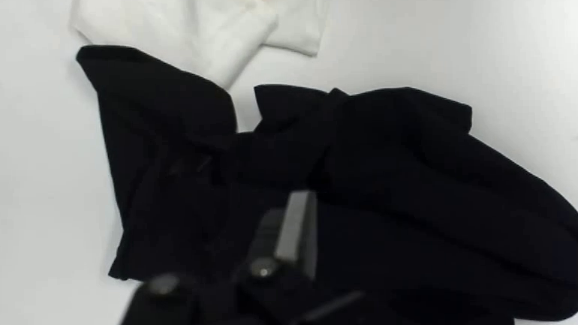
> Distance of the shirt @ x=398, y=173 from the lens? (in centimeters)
47.8 cm
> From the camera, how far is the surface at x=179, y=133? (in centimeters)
50.5 cm
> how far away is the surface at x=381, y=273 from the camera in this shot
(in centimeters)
49.6 cm
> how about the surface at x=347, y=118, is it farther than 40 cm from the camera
Yes
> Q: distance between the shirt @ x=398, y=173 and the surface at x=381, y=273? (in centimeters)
9.4 cm
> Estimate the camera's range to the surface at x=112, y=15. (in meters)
0.521 m
